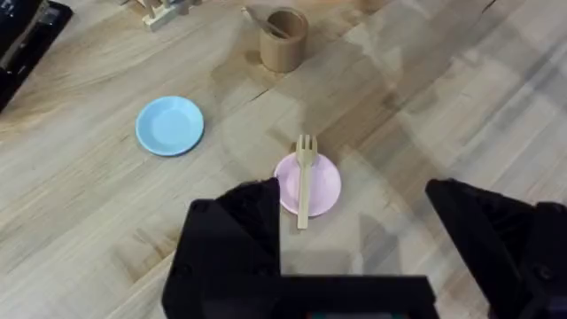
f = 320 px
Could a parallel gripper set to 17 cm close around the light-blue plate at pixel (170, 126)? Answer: Yes
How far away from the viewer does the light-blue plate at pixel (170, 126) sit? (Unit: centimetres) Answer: 39.3 cm
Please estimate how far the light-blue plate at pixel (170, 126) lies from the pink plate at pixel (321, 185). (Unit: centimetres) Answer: 19.6 cm
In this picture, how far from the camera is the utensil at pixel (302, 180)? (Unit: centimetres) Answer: 37.6 cm
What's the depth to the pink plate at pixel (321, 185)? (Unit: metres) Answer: 0.379 m
